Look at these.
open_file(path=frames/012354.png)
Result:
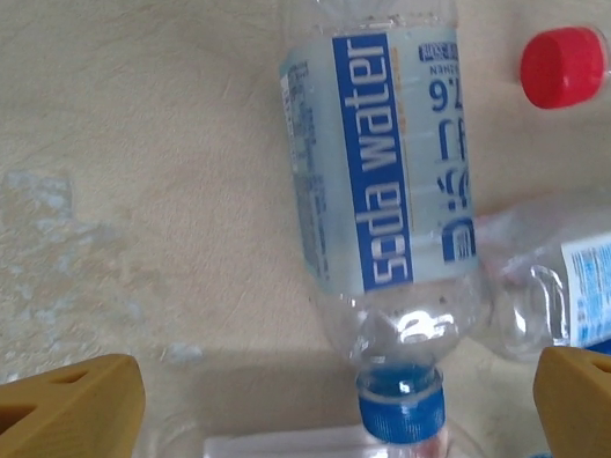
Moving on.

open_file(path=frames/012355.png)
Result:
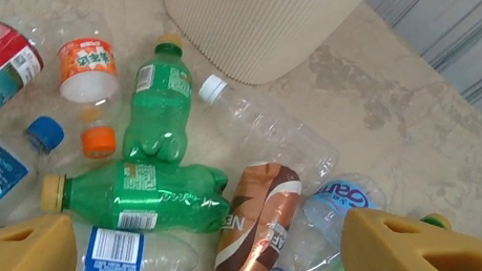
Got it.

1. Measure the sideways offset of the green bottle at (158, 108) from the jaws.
It comes to 0.04m left.
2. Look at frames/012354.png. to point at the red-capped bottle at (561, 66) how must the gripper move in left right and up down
Translate 0.09m right and 0.04m up.
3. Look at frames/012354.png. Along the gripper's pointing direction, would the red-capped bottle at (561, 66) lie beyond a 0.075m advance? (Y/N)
Y.
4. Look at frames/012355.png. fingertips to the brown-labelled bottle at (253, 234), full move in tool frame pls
Head 0.04m right, 0.20m down and 0.19m forward.
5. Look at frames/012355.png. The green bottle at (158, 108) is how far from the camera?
0.40m.
